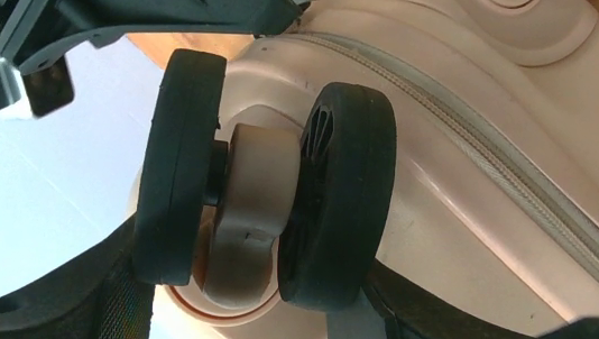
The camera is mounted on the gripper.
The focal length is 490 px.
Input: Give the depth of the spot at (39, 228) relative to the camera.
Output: It's roughly 62.6 centimetres from the lens.
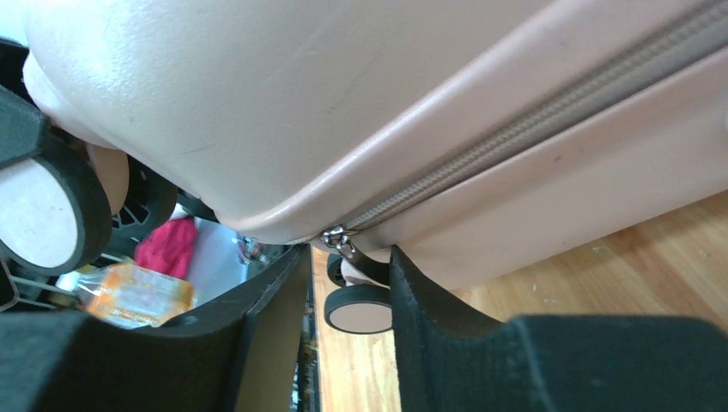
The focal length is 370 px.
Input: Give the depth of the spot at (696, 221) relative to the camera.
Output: It's roughly 17.8 centimetres from the lens.
